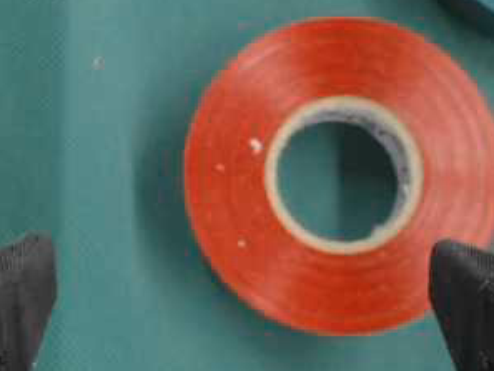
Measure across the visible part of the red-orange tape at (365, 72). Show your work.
Real size ≈ 7.4 cm
Edge pixels: (229, 286), (453, 62)
Size in pixels = √((453 − 229)² + (286 − 62)²) = 317 px
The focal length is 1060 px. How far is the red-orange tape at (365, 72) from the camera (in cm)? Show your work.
Distance from the camera = focal length × real size / size in pixels = 1060 × 7.4 / 317 = 24.7 cm
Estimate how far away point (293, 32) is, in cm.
24.7
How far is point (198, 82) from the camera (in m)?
0.26
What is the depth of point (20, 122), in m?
0.26
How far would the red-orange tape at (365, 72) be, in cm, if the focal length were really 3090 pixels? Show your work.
Distance from the camera = focal length × real size / size in pixels = 3090 × 7.4 / 317 = 72.1 cm
